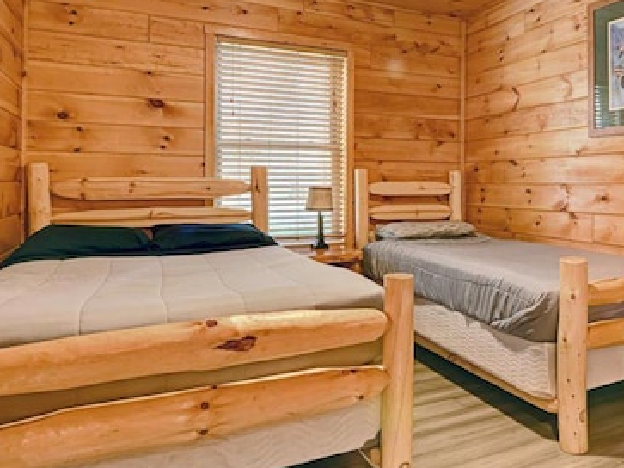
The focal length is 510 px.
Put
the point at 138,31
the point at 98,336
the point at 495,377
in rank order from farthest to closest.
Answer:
the point at 138,31 > the point at 495,377 > the point at 98,336

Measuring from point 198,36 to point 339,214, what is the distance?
162cm

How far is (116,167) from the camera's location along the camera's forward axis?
346cm

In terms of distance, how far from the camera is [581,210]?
9.83 feet

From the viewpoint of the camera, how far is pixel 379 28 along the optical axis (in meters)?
3.88

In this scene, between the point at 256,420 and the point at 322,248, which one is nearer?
the point at 256,420

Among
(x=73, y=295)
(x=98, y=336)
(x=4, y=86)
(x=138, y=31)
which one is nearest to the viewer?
(x=98, y=336)

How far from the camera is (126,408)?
57.4 inches

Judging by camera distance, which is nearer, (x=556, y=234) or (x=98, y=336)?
(x=98, y=336)

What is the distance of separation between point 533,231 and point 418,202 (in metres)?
1.01

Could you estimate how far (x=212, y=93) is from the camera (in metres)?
3.58

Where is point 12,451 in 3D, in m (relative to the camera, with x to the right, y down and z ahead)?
(-0.68, 0.50, 1.39)

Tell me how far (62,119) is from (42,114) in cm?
11

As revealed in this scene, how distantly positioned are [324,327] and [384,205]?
252cm

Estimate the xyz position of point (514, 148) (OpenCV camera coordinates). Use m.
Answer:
(1.53, -0.64, 3.58)

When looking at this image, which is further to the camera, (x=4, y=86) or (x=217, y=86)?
(x=217, y=86)

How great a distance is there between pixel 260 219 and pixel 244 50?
1.23 m

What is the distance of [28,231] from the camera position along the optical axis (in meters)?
3.25

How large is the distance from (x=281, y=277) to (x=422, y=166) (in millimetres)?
2473

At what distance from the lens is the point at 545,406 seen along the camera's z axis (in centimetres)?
205

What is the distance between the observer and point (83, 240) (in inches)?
109

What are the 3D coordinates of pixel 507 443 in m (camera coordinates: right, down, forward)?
(0.83, 0.87, 2.12)

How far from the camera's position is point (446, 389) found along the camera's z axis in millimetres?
2731
